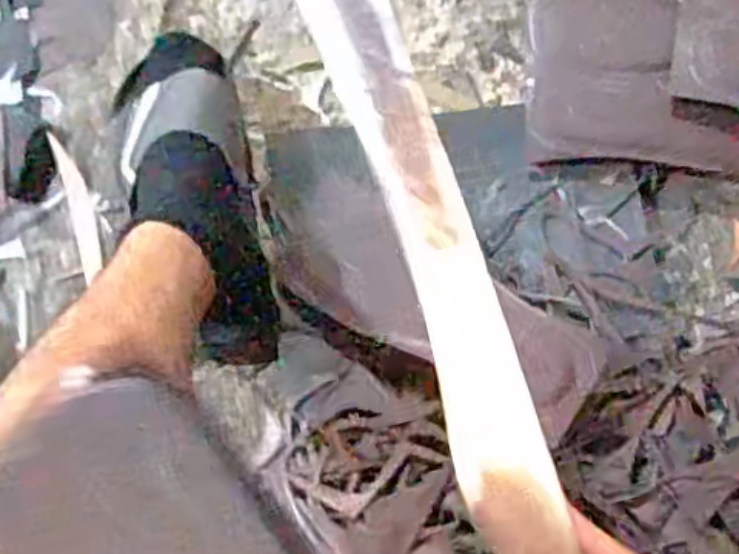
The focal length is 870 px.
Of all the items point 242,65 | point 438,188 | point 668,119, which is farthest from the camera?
point 242,65

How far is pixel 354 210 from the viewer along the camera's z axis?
2.220 feet

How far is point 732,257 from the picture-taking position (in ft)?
2.15

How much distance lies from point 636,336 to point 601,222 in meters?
0.10

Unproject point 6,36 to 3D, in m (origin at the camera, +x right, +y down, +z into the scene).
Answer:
(-0.310, -0.208, 0.794)

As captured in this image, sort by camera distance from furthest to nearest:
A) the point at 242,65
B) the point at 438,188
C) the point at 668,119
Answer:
the point at 242,65 > the point at 668,119 > the point at 438,188

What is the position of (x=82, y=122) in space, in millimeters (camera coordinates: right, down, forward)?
(-231, -126, 742)

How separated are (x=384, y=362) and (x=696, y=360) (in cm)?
23.0

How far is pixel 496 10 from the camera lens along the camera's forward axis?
0.75m

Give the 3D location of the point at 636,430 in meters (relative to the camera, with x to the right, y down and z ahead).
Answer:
(0.190, 0.108, 0.598)

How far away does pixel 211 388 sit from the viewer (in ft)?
2.10

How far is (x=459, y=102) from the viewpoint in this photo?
0.73m

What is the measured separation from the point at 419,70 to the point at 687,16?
0.23 metres

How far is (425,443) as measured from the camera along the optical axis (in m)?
0.59

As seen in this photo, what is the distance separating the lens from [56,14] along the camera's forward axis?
31.39 inches

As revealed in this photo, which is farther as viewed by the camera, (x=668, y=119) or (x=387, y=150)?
(x=668, y=119)

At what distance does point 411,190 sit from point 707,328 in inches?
19.38

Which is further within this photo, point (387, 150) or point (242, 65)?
point (242, 65)

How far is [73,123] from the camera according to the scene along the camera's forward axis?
0.74 meters

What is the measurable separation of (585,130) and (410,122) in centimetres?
51.3

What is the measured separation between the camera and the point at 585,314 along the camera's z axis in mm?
640

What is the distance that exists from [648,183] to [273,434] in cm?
34.7
